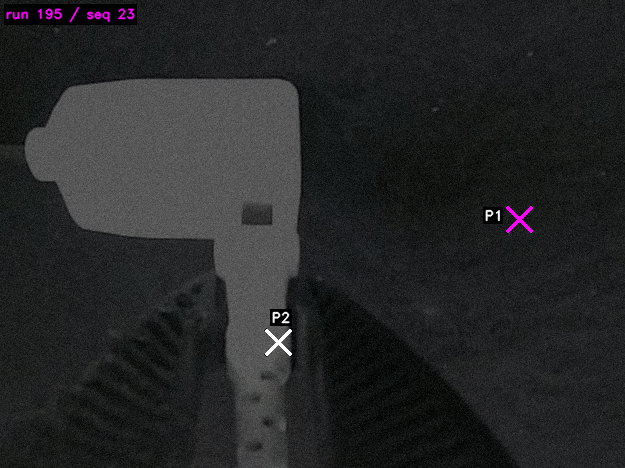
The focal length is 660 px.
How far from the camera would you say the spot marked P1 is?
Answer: 153 mm
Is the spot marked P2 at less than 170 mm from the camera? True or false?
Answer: True
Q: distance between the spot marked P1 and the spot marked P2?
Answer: 66 mm
